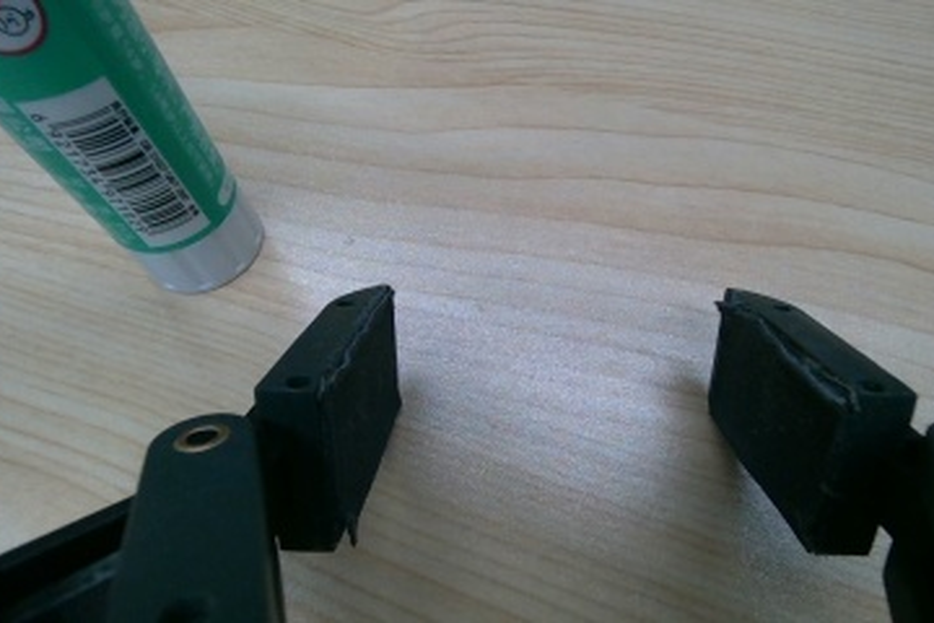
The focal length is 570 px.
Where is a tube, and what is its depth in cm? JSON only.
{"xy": [105, 144], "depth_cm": 8.6}
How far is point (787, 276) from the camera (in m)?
0.12
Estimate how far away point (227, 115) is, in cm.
14.3
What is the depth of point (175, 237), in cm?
10.5
